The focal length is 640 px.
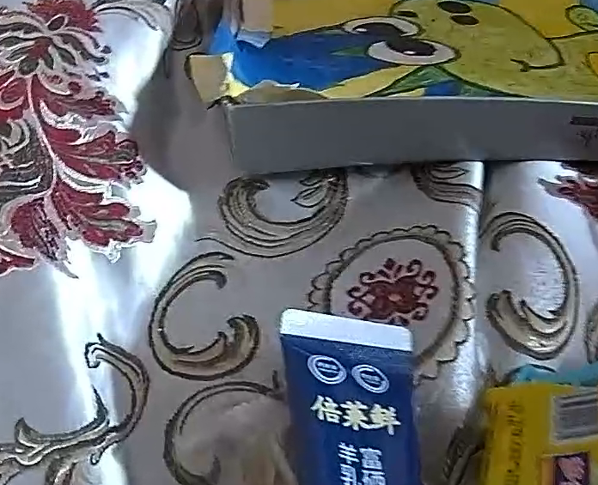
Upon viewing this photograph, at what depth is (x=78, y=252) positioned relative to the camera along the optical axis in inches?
9.74

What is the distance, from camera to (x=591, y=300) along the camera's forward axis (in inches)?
9.38

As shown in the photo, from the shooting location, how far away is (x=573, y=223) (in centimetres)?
26.2

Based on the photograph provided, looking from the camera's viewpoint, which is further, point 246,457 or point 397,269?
point 397,269

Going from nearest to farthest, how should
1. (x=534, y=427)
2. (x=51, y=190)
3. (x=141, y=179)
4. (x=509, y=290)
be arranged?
(x=534, y=427) < (x=509, y=290) < (x=51, y=190) < (x=141, y=179)

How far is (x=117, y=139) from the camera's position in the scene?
28.2 centimetres

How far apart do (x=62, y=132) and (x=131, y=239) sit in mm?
62

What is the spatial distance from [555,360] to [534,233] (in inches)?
2.30

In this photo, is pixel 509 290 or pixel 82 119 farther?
pixel 82 119

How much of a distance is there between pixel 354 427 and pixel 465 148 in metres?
0.157

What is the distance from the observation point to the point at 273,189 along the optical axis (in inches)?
11.79

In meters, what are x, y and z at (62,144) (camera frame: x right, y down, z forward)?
(-0.104, -0.047, 0.271)

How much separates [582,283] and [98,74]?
0.785 ft

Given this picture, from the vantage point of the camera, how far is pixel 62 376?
202 millimetres

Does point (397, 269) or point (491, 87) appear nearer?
point (397, 269)

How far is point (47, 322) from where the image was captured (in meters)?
0.216

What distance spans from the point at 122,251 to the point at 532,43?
314 mm

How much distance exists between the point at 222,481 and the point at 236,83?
0.171 m

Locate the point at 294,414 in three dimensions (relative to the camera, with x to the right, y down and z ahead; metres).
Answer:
(-0.001, 0.049, 0.177)

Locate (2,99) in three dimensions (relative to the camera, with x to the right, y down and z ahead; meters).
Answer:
(-0.136, -0.073, 0.273)

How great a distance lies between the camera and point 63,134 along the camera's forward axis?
0.895 ft

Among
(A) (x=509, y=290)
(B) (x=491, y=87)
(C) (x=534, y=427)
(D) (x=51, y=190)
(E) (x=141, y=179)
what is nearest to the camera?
(C) (x=534, y=427)

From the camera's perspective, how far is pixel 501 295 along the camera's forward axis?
9.32 inches
